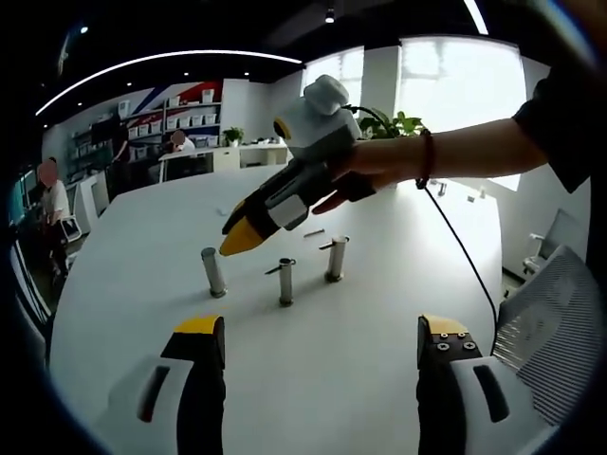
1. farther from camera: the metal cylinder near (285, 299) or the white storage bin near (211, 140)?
The white storage bin.
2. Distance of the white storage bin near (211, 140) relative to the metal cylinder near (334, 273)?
5485 mm.
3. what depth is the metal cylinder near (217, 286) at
229 mm.
